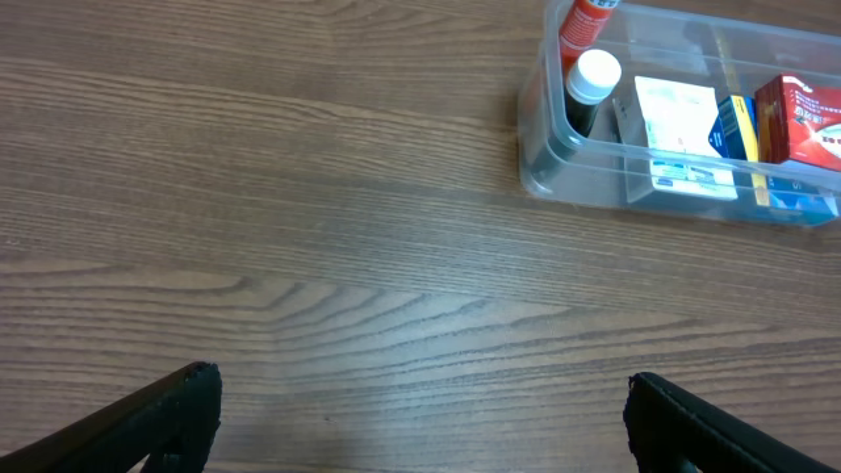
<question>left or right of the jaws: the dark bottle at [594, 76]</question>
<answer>Right!</answer>
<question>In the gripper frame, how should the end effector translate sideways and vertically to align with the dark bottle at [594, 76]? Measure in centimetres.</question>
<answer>It's 11.0 cm right and 4.5 cm up.</answer>
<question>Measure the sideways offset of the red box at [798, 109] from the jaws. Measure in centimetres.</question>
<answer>31.2 cm right.</answer>
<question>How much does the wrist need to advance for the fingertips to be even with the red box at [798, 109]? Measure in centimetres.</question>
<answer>Around 29.2 cm forward.</answer>
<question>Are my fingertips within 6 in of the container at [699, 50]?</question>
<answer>No.</answer>
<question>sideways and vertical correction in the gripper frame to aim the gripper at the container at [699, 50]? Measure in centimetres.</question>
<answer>Go 23.1 cm right and 5.7 cm up.</answer>
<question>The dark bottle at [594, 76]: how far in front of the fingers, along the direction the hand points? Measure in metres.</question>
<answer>0.217 m ahead.</answer>
